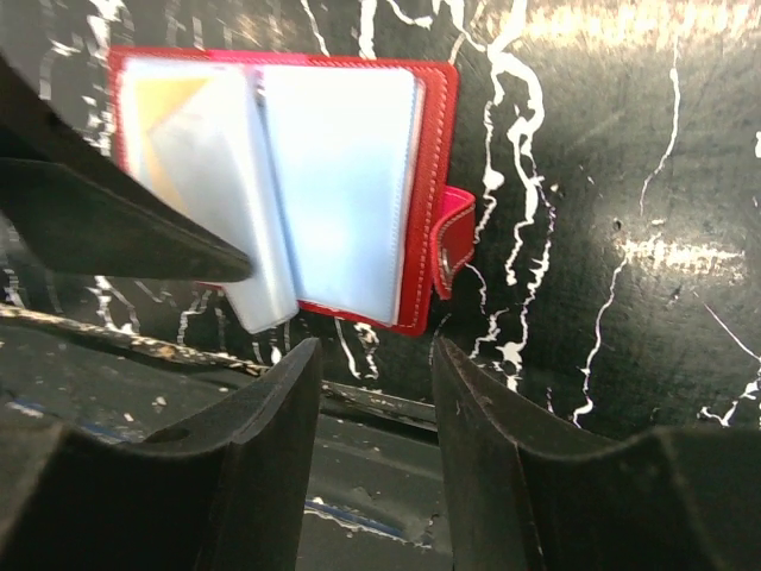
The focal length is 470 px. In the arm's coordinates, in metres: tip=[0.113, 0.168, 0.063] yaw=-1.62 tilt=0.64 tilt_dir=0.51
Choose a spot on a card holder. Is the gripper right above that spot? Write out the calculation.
Card holder: at (376, 228)
Going straight down, the gripper lands at: (417, 305)
Offset right in the image ≈ -0.016 m
Offset up in the image ≈ 0.031 m
Image right, in the arm's axes = (cos(yaw), sin(yaw)) = (cos(-1.62), sin(-1.62)) = (-0.049, -0.999)
Image up, in the arm's axes = (-sin(yaw), cos(yaw)) = (0.999, -0.049)
Move = offset right × image right + offset up × image up = -0.016 × (-0.049, -0.999) + 0.031 × (0.999, -0.049) = (0.032, 0.014) m
Goal = tip + move = (0.113, 0.168) + (0.032, 0.014) = (0.145, 0.182) m
Distance to move = √(0.032² + 0.014²) = 0.035 m
Lined up (within 0.02 m)? 0.035 ≥ 0.02, so no
